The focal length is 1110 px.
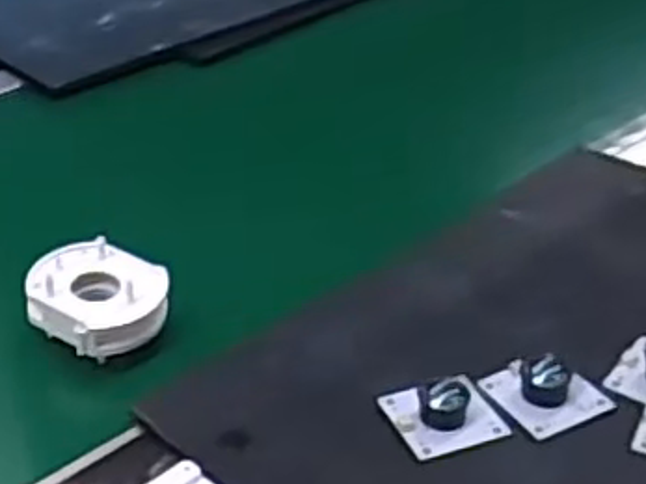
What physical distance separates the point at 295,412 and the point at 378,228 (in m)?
0.363

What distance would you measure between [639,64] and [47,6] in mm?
537

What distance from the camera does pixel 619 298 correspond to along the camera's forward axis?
57.8 centimetres

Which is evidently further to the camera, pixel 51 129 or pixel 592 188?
pixel 51 129

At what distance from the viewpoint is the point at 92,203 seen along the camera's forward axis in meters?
0.889

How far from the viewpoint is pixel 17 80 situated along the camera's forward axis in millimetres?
866

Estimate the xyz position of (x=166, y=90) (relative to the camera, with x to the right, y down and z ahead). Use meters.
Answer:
(-0.127, -0.123, 0.893)

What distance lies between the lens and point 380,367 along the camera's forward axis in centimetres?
53.6

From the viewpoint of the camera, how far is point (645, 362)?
52.9 centimetres

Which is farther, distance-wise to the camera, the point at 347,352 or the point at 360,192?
the point at 360,192

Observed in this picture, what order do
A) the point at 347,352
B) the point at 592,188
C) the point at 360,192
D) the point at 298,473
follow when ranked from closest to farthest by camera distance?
the point at 298,473
the point at 347,352
the point at 592,188
the point at 360,192

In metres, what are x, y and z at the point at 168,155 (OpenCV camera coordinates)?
(-0.124, -0.070, 0.887)

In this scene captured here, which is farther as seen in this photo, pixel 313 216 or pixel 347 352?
pixel 313 216

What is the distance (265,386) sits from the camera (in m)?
0.524

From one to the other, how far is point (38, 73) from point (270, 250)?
0.233 m

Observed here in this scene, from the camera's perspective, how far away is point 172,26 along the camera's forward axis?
0.914 m

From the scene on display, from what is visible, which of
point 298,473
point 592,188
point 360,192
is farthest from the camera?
point 360,192

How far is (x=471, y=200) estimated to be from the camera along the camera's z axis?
0.839 metres

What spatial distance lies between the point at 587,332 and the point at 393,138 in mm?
356

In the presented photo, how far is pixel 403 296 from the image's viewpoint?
60.1cm

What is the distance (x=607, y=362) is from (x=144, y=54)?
1.584 feet

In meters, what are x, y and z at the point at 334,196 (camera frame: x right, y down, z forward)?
(0.008, -0.036, 0.870)
